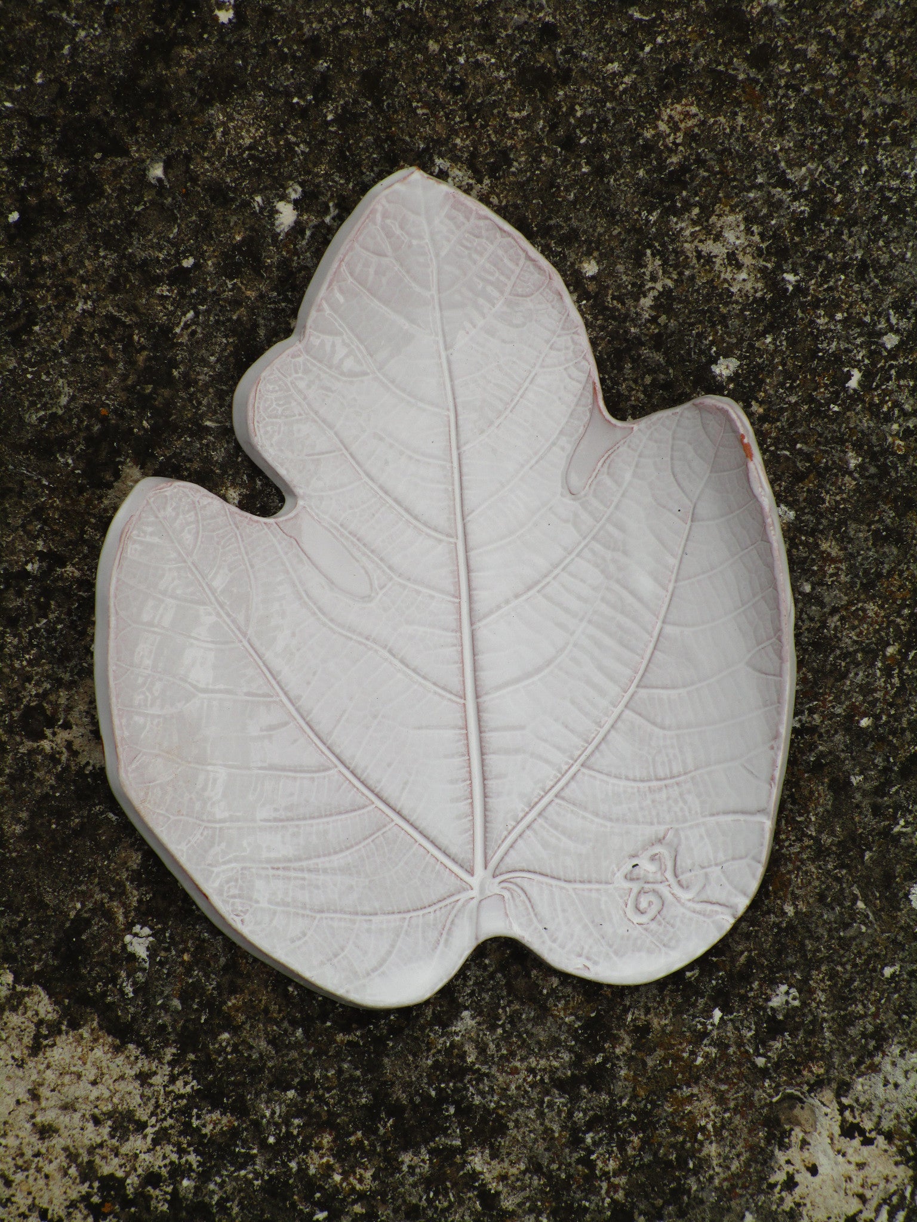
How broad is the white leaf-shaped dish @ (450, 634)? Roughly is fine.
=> approx. 193 mm
